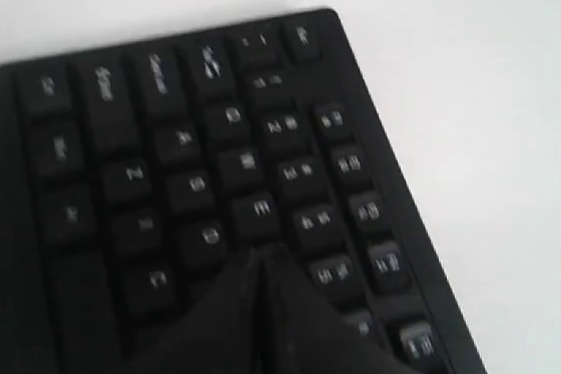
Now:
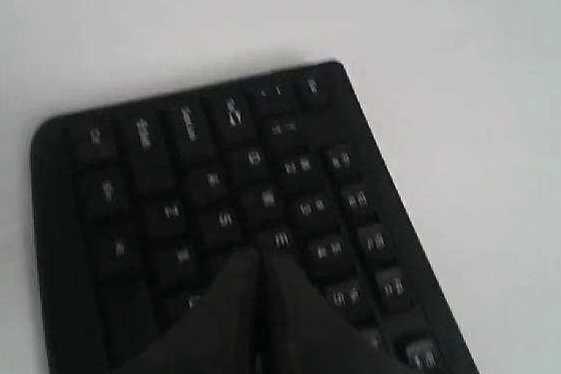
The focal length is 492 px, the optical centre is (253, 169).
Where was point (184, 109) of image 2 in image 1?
[153, 58]
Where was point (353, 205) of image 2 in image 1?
[344, 169]
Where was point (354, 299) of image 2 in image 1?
[342, 276]
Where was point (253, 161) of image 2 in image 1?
[232, 119]
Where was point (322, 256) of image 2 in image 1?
[307, 227]
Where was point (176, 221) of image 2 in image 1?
[140, 183]
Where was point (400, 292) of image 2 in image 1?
[395, 269]
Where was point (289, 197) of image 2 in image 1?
[270, 159]
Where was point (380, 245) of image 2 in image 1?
[373, 215]
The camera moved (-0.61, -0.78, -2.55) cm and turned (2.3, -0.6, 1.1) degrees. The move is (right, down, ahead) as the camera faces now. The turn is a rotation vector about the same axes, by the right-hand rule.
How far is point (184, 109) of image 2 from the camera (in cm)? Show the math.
Same point in image 1: (153, 58)
Lens distortion: small
Corrected for the turn = (153, 58) rotated by (-2.3, 0.6, -1.1) degrees = (157, 81)
Shift in y = 81 - 109 = -28 px
Pixels from centre = 81 - 169 = -88 px
Depth = (focal length * move down - pixels from centre * move ahead) / shift = (492 * (-0.78) - (-88) * (-2.55)) / (-28) = (-383.76 - 224.4) / (-28) = -608.16 / (-28) = 21.7 cm
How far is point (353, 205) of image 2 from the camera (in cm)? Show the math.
Same point in image 1: (344, 169)
Lens distortion: small
Corrected for the turn = (344, 169) rotated by (-2.3, 0.6, -1.1) degrees = (350, 187)
Shift in y = 187 - 205 = -18 px
Pixels from centre = 187 - 169 = 18 px
Depth = (focal length * move down - pixels from centre * move ahead) / shift = (492 * (-0.78) - 18 * (-2.55)) / (-18) = (-383.76 - (-45.9)) / (-18) = -337.86 / (-18) = 18.8 cm
